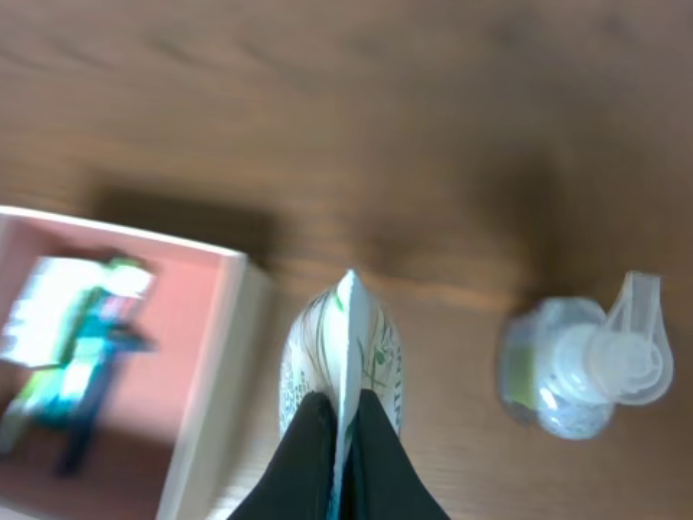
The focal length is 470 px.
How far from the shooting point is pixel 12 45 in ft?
1.553

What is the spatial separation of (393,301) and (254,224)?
0.136m

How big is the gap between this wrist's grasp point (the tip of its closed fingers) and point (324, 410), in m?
0.015

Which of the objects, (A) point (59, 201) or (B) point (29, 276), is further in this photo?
(A) point (59, 201)

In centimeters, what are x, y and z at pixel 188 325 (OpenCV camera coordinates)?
(-13.1, 5.4, 38.6)

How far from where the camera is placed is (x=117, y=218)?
0.417m

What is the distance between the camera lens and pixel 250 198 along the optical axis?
1.349ft

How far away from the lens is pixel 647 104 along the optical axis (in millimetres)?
400

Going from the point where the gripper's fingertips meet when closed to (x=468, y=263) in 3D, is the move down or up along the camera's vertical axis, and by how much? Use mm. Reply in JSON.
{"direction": "up", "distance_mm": 32}

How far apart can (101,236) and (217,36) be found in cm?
23.8

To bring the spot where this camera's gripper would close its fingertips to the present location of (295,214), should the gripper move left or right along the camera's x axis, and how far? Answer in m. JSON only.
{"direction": "left", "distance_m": 0.043}

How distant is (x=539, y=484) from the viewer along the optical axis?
34.0 cm

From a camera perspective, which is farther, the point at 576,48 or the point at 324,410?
the point at 576,48

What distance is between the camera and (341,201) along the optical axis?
15.88 inches

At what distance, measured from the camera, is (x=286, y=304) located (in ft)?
1.268

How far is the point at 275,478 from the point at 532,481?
1.122 feet

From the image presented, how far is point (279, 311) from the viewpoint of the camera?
386 mm

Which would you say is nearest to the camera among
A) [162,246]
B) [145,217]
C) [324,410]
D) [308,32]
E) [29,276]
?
[324,410]

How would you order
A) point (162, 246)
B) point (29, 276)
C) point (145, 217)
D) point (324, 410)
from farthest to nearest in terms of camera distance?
point (145, 217), point (29, 276), point (162, 246), point (324, 410)

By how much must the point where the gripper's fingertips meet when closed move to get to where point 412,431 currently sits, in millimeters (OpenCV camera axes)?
(51, 95, 261)

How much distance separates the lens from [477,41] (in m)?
0.428

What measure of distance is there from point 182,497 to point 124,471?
0.369ft

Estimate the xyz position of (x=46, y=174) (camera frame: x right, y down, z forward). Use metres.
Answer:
(-0.283, -0.081, 0.434)

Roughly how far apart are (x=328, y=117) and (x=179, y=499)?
1.048 ft

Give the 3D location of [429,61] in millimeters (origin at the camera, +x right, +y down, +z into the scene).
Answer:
(76, -182, 427)

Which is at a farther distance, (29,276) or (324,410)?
(29,276)

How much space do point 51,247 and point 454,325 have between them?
336mm
